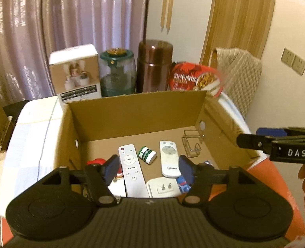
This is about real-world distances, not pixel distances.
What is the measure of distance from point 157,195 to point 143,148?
0.11 metres

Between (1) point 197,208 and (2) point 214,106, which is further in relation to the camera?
(2) point 214,106

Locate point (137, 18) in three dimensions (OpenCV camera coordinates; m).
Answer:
(-0.127, -0.897, 1.013)

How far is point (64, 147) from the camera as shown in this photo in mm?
208

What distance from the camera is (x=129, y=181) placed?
0.28 m

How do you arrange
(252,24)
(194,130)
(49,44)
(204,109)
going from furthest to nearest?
1. (49,44)
2. (252,24)
3. (194,130)
4. (204,109)

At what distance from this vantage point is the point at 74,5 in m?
0.75

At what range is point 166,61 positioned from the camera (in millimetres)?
418

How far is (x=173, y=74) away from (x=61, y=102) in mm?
377

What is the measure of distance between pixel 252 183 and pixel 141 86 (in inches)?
17.46

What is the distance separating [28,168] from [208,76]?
2.068 ft

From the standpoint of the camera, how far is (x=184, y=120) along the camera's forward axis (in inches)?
15.71

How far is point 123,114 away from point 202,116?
20.7cm

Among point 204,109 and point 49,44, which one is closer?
point 204,109

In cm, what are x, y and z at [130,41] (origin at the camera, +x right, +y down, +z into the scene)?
(-20.0, -74.4, 118.2)

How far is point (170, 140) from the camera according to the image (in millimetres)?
384

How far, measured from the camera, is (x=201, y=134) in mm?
397

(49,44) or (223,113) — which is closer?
(223,113)

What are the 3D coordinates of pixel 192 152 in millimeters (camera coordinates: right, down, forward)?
(104, 75, 364)

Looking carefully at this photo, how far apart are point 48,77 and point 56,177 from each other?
1.41 meters

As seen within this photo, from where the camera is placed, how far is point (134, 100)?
30.6cm

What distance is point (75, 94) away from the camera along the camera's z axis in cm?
36.7

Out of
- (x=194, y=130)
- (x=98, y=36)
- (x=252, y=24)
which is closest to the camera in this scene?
(x=194, y=130)
